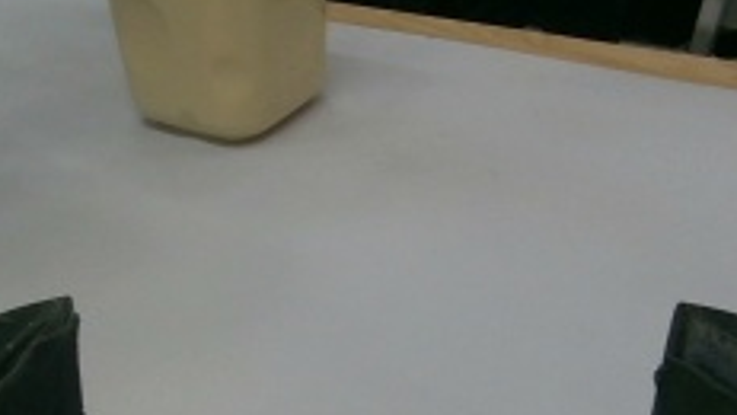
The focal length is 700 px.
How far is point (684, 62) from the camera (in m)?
0.428
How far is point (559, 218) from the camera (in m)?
0.268
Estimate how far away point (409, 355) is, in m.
0.214
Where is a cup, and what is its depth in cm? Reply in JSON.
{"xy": [218, 20], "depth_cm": 29.1}
